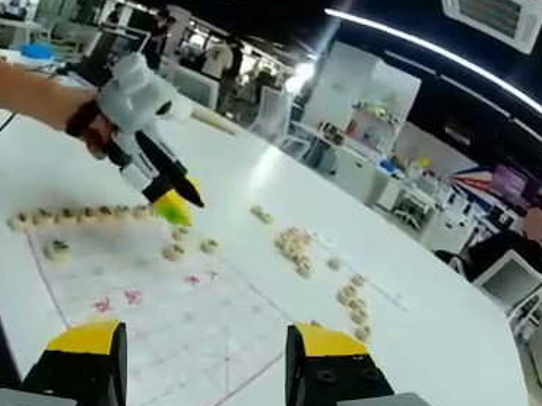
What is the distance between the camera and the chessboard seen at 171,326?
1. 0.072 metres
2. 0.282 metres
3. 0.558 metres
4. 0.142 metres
2
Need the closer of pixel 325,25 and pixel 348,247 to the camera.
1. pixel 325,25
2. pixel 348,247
2
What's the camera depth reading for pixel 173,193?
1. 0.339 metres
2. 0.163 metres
1
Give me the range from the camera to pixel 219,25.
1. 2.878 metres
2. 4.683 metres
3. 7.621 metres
2
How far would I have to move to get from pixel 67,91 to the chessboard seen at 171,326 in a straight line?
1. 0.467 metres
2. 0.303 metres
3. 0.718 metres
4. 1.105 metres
2
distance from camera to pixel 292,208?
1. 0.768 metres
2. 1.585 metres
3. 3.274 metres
1
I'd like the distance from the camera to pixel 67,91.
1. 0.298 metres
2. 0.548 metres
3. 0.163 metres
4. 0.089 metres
1
